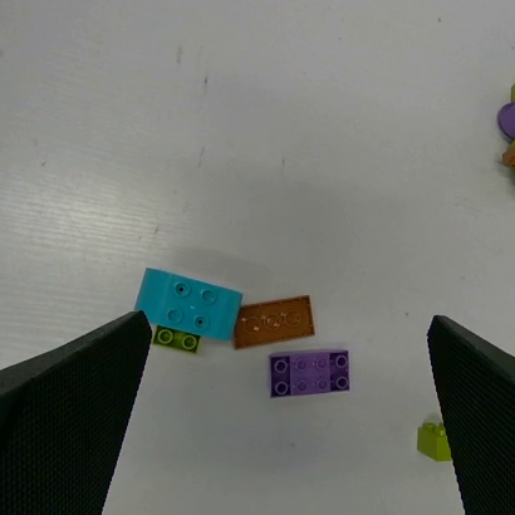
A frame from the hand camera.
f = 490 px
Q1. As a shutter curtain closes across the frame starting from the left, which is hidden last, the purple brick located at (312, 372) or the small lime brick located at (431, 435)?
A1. the small lime brick

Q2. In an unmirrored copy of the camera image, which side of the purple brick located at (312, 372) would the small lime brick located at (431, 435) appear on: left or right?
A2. right

